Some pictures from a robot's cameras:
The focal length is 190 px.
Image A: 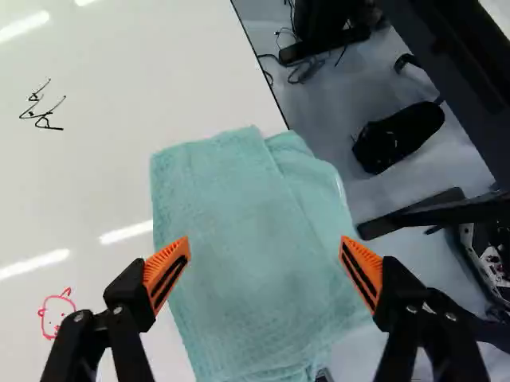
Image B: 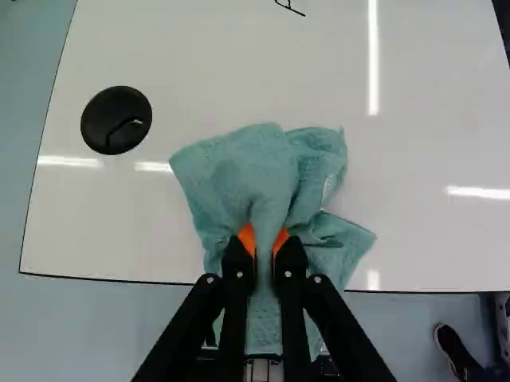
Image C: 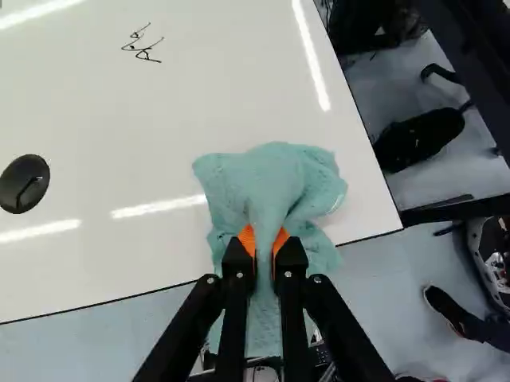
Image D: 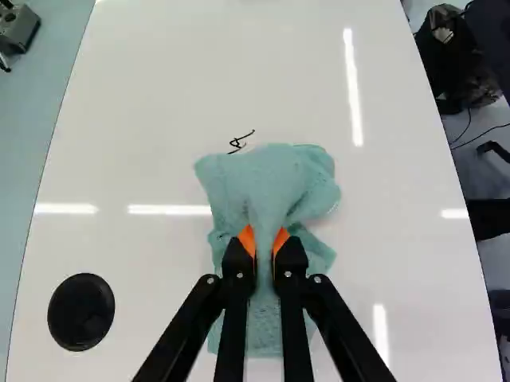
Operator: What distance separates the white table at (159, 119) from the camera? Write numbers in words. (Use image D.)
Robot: Twenty-nine centimetres.
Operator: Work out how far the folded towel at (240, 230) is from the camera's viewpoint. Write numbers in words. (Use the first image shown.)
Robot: Twenty-one centimetres.
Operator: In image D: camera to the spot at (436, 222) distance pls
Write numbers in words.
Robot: Twenty-five centimetres.
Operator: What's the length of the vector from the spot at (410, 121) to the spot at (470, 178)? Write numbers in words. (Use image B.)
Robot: Nine centimetres.
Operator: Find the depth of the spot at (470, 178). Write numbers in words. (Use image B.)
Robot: Twenty-one centimetres.
